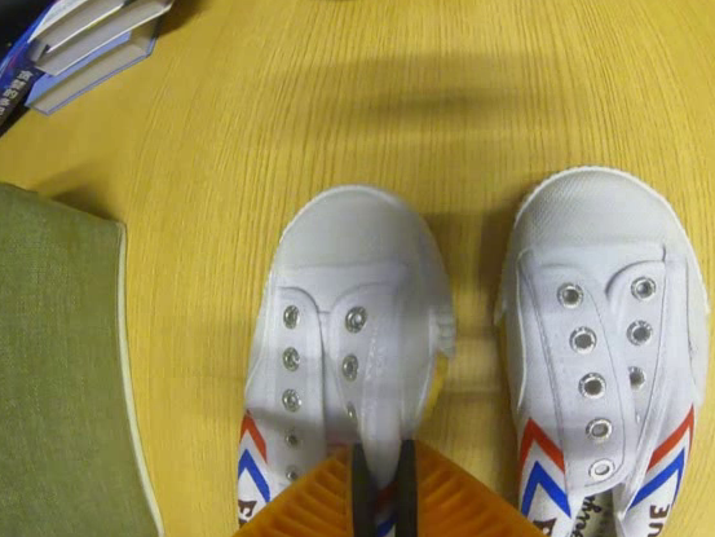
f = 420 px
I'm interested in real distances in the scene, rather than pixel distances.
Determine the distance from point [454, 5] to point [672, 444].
A string stretched from point [454, 5] to point [672, 444] would measure 30.4 centimetres.
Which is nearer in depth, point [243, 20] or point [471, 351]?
Of point [243, 20] and point [471, 351], nearest the camera position is point [471, 351].
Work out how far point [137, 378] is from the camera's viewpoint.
Along the camera's viewing axis, point [137, 378] is 25.8 centimetres out.
